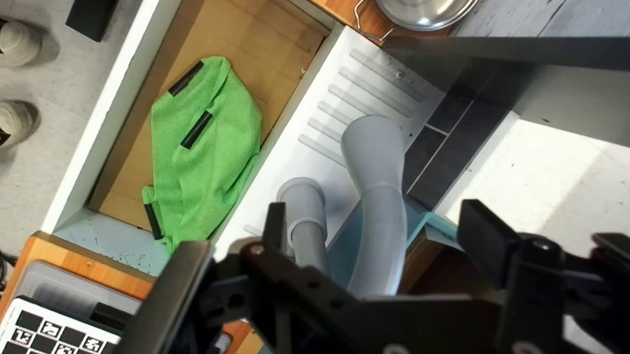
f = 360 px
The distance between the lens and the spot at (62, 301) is 35.7 centimetres.
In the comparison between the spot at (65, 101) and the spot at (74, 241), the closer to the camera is the spot at (74, 241).
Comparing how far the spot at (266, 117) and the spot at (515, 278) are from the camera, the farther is the spot at (266, 117).
